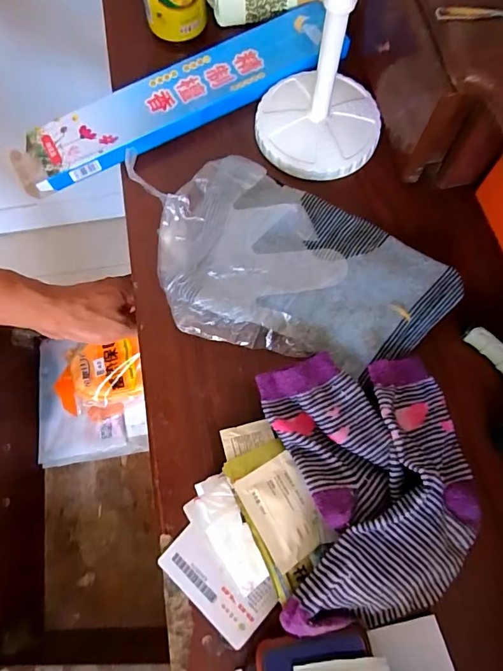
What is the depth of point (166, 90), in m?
0.427
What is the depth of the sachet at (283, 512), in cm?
30.8
